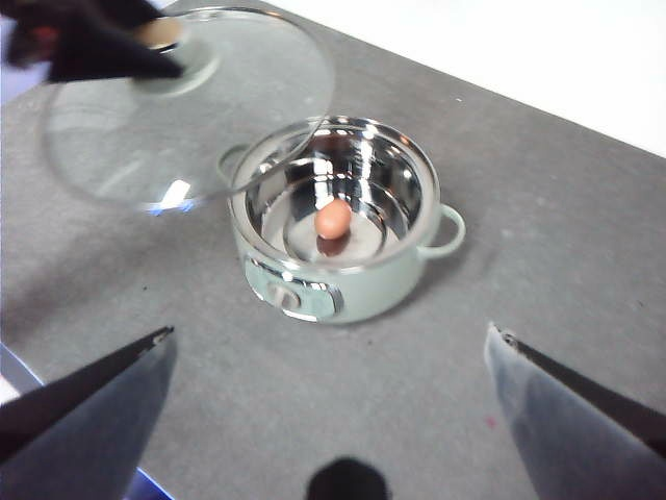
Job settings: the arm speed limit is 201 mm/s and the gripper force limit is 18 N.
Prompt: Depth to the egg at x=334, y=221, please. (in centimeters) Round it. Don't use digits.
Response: Fifty-eight centimetres

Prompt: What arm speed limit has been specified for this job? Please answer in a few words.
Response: 201 mm/s

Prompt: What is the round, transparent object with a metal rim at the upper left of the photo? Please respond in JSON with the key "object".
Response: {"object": "glass lid"}

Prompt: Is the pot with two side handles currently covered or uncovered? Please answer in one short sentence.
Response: The pot is uncovered, as its lid is being held away from it.

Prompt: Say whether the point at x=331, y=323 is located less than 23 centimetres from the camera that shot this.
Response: No

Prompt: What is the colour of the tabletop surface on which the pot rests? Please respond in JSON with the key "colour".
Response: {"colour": "grey"}

